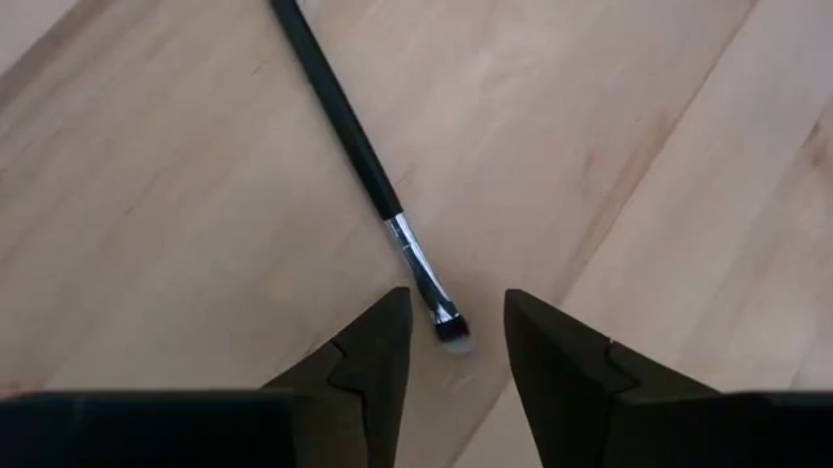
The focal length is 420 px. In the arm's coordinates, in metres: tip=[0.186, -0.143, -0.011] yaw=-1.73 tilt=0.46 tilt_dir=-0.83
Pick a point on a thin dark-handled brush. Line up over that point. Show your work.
Thin dark-handled brush: pixel (449, 323)
Where the gripper would land: (458, 310)
Offset right in the picture: about -0.002 m
Offset up in the picture: about -0.003 m
Picture right, in the arm's axes = (cos(yaw), sin(yaw)) = (cos(-1.73), sin(-1.73)) = (-0.159, -0.987)
Picture up, in the arm's axes = (-sin(yaw), cos(yaw)) = (0.987, -0.159)
Move = offset right * picture right + offset up * picture up = -0.002 * (-0.159, -0.987) + (-0.003) * (0.987, -0.159) = (-0.003, 0.002) m
New position = tip + move = (0.186, -0.143) + (-0.003, 0.002) = (0.183, -0.141) m
Length of the move = sqrt((-0.003)^2 + 0.002^2) = 0.004 m
Lined up already (within 0.02 m)? 0.004 < 0.02, so yes
